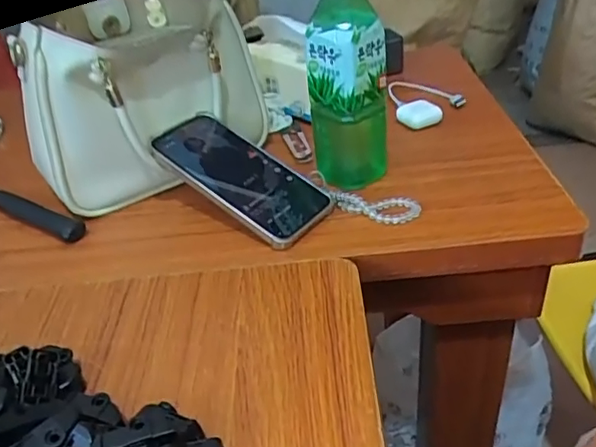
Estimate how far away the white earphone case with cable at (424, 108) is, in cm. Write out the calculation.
Edge pixels: (387, 85), (465, 104)
Actual size ≈ 9.8 cm
Apparent size = √((465 − 387)² + (104 − 85)²) = 80 px
Focal length ≈ 560 px
Depth = focal length × actual size ÷ apparent size = 560 × 9.8 ÷ 80 = 68.6 cm
